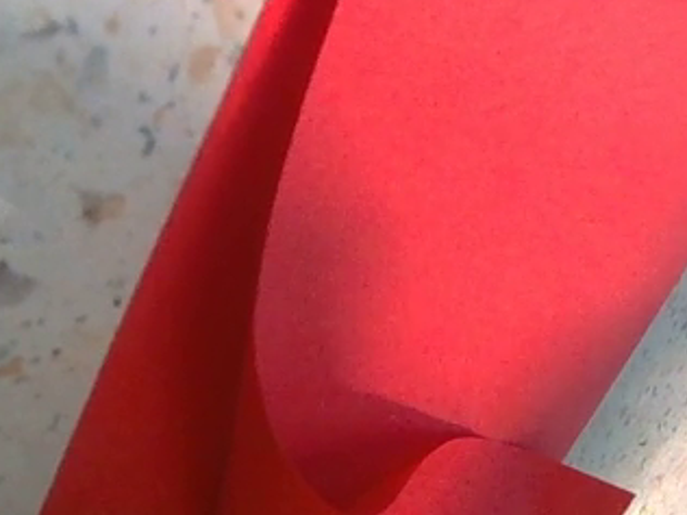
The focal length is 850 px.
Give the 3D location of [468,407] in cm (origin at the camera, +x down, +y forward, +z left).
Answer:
(1.9, 10.4, -1.5)

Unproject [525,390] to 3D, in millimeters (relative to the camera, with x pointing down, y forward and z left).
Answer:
(18, 115, -24)

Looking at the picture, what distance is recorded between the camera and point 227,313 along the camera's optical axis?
6.6 centimetres

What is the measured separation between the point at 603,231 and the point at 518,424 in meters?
0.03

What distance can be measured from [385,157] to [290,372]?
2.1 centimetres

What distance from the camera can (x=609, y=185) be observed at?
108 mm

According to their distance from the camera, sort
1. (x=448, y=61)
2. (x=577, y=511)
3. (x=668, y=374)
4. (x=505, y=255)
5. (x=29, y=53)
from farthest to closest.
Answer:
(x=668, y=374), (x=577, y=511), (x=505, y=255), (x=448, y=61), (x=29, y=53)

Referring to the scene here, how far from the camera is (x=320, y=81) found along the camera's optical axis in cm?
6.3

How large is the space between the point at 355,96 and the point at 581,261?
0.182 feet

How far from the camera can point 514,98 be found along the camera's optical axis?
0.08 meters

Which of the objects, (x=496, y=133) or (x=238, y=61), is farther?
(x=496, y=133)

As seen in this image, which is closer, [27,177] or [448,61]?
[27,177]

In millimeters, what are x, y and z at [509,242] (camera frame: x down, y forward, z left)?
(-2, 94, -18)

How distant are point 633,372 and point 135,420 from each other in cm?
12.0

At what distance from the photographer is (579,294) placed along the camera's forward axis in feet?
0.38

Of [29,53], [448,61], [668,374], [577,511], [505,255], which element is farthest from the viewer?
[668,374]

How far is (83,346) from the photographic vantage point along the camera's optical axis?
56 millimetres

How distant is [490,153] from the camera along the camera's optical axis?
3.29 inches

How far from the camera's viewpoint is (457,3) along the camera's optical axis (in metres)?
0.07

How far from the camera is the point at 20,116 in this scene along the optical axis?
0.154 ft

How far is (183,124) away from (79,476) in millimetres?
27

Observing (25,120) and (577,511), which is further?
(577,511)
